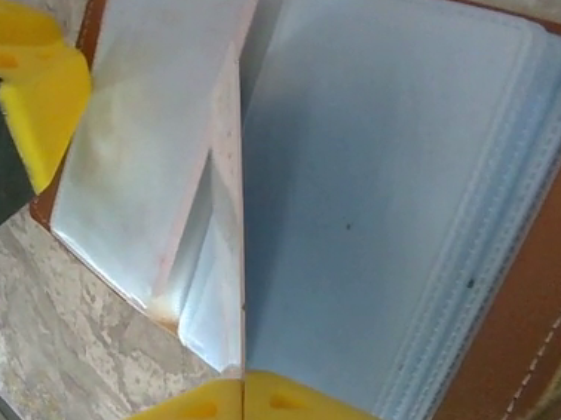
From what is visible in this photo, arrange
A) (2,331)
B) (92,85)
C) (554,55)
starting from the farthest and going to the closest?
(2,331)
(92,85)
(554,55)

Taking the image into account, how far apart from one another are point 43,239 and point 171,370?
0.239 ft

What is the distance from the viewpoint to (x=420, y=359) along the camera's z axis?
11.0cm

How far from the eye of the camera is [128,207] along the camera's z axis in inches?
6.16

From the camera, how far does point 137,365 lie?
177 millimetres

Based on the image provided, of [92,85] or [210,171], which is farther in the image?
[92,85]

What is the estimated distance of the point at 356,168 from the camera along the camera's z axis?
0.112 meters

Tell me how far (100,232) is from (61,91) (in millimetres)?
41

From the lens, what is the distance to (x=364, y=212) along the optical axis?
0.365ft

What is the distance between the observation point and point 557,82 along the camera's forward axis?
96 mm

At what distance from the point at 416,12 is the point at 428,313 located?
2.11 inches

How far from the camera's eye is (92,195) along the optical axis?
164mm

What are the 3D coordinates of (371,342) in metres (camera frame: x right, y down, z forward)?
(0.017, 0.025, 0.113)

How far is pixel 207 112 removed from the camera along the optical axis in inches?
5.48

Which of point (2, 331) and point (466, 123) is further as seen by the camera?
point (2, 331)

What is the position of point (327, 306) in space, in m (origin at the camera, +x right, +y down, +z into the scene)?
(0.009, 0.019, 0.117)

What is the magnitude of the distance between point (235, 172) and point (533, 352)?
0.066 metres

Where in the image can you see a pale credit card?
(241, 202)
